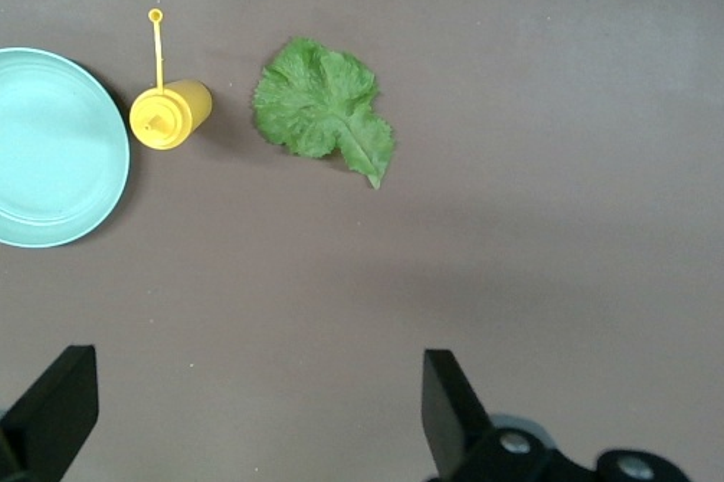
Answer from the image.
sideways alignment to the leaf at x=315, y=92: right: 1.1 inches
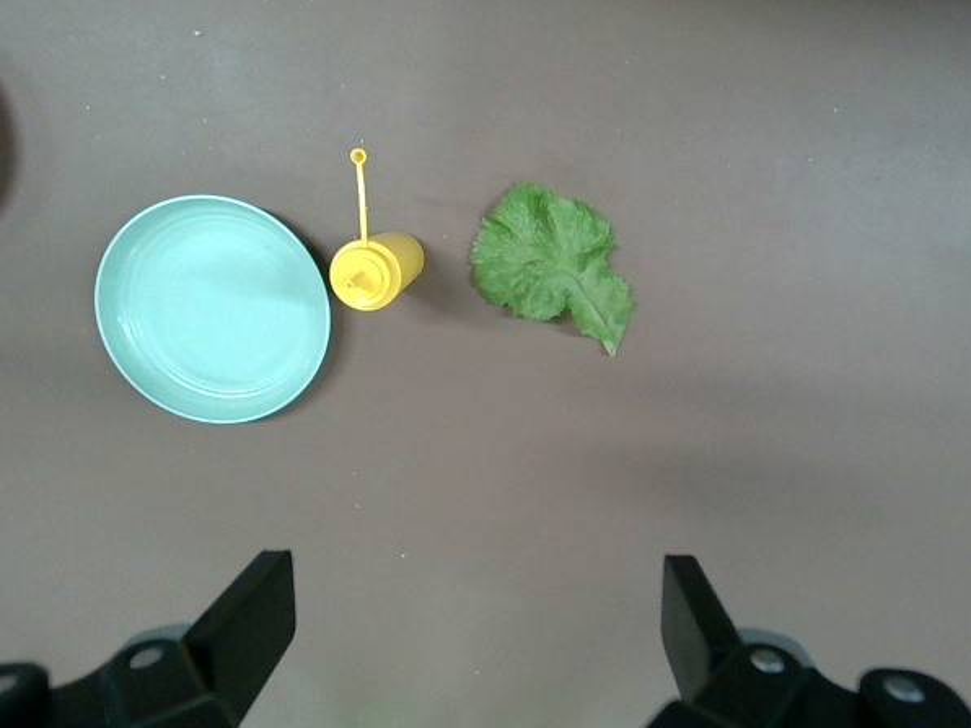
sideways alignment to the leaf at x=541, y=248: right: 1.1 inches
